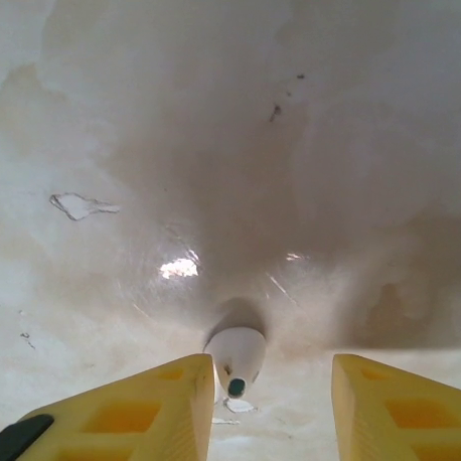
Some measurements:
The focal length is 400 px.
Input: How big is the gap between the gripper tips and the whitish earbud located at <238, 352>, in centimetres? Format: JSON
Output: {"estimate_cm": 1.0}
